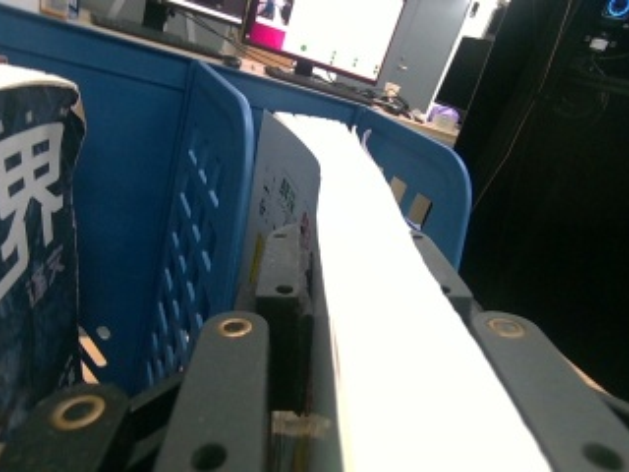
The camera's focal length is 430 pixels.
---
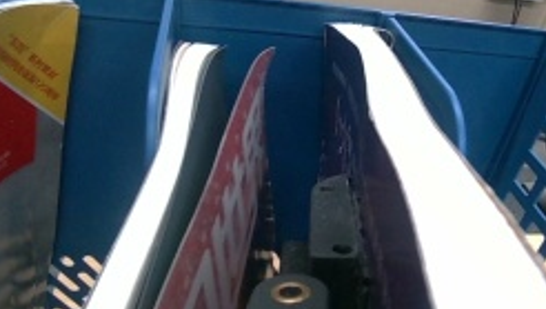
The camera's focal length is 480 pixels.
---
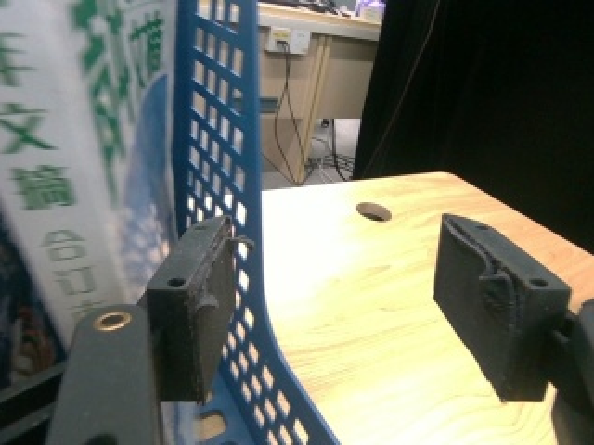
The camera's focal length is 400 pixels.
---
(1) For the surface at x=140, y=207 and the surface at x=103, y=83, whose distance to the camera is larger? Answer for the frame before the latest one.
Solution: The more distant is the surface at x=103, y=83.
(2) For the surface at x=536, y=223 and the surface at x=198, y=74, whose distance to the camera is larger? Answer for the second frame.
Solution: The surface at x=536, y=223 is farther.
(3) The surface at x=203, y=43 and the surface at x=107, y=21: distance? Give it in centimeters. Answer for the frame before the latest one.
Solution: Estimated: 3.4 centimeters.
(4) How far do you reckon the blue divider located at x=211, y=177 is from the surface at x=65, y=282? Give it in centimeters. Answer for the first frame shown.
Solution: 7.5 centimeters or so.
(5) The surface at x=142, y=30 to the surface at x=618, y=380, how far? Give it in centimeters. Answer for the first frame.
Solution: About 185.9 centimeters.
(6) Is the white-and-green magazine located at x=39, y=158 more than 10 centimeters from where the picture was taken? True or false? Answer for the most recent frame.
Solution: False.
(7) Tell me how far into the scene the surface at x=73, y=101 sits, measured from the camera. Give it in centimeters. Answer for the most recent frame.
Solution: It's 7.0 centimeters away.
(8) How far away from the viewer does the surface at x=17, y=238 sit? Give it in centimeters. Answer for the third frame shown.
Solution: I'd estimate 7.7 centimeters.
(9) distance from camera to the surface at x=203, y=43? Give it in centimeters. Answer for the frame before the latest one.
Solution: I'd estimate 19.2 centimeters.
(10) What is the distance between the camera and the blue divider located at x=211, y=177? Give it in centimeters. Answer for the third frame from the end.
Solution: Roughly 13.6 centimeters.
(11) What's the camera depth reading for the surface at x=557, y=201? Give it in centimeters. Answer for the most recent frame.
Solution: Its depth is about 126.8 centimeters.
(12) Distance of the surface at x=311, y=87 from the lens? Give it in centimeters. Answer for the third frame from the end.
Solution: 160.4 centimeters.
